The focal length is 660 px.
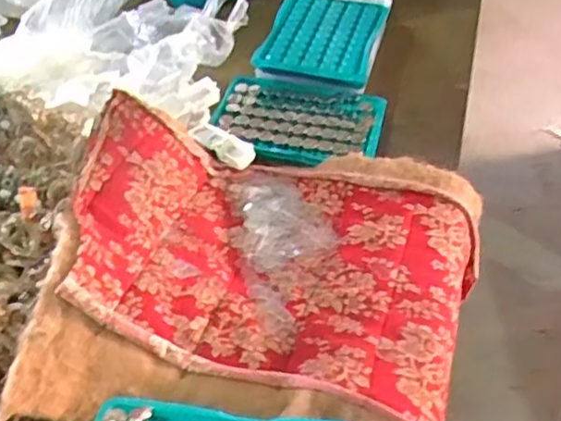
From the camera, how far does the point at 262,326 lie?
1.274 ft

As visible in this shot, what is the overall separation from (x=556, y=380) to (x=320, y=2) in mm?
870

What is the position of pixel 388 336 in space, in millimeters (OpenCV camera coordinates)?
(63, 73, 382)

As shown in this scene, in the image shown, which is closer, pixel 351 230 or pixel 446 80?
pixel 351 230

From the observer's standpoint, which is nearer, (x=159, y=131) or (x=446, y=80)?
(x=159, y=131)

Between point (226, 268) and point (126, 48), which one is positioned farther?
point (126, 48)

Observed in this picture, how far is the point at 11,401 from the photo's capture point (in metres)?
0.32

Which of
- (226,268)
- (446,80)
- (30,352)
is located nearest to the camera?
(30,352)

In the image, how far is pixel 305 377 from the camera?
351mm

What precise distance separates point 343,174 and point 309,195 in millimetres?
29

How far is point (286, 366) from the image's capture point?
14.31 inches

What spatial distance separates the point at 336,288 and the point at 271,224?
6.8 centimetres

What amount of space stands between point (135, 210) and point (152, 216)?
0.01 meters

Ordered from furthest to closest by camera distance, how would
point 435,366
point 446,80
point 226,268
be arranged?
point 446,80 → point 226,268 → point 435,366

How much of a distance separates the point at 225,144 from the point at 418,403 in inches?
9.67

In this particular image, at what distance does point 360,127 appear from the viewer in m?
0.52

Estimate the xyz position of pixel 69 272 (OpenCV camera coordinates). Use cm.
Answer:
(-11.5, 3.4, 36.2)

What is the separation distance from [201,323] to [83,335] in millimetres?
67

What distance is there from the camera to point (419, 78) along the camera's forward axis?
2.168ft

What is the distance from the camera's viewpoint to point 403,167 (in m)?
0.48

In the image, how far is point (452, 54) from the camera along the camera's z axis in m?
0.62

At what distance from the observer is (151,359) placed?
357 mm

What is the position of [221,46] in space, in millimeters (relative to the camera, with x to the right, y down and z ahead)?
(-50, -137, 562)
